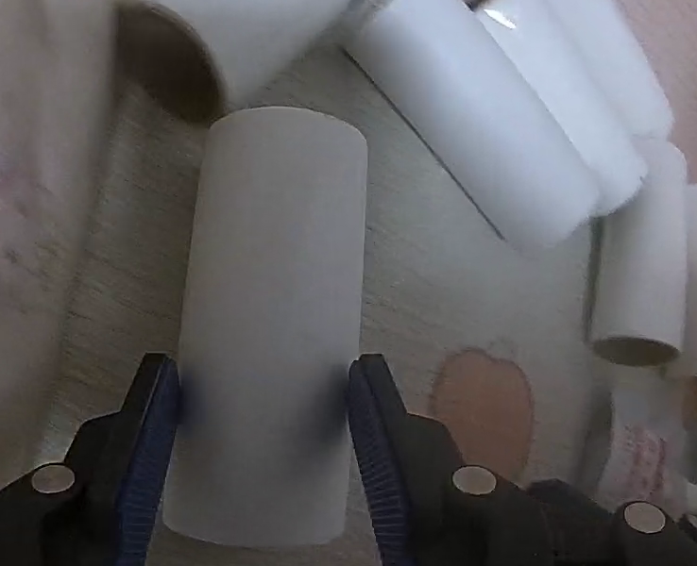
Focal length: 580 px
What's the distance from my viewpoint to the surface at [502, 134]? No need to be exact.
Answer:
7 inches or so.
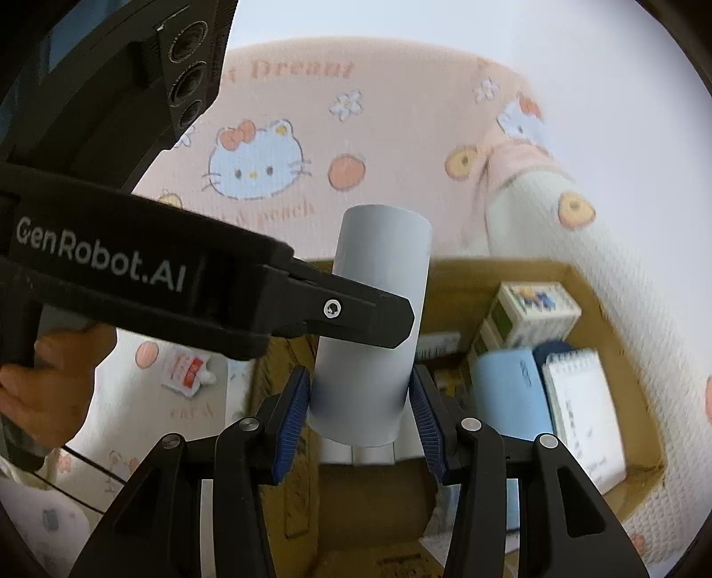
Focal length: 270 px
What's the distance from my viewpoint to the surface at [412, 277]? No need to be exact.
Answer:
4 inches or so.
